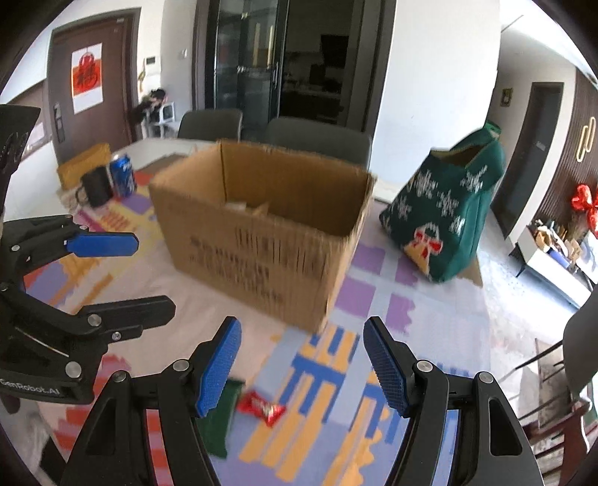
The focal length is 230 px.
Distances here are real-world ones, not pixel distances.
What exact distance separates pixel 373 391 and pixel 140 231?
46.6 cm

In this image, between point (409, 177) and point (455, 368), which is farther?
point (409, 177)

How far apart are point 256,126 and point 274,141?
114.8 centimetres

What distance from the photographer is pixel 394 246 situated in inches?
15.37

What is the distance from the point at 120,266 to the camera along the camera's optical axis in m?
0.300

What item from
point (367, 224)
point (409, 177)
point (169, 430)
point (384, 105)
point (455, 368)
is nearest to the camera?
point (169, 430)

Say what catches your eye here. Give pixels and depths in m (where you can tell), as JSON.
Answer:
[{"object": "big cardboard box", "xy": [268, 228], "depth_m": 0.171}, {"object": "green bag", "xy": [449, 220], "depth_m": 0.276}, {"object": "black mug", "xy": [95, 186]}]

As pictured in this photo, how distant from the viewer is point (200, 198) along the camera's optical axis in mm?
184

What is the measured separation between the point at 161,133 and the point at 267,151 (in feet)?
6.908

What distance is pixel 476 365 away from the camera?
0.228 metres

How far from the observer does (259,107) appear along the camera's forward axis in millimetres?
1469

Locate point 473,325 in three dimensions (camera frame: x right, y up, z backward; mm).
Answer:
(269, -106, -277)

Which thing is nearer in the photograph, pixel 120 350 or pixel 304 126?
pixel 120 350

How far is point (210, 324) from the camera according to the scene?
0.845ft

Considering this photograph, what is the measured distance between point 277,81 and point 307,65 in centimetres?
234.2

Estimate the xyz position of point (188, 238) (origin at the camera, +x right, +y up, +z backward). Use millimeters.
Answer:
(-126, 21, -233)

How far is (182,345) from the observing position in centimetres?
23.1

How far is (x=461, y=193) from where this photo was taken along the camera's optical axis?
259 millimetres
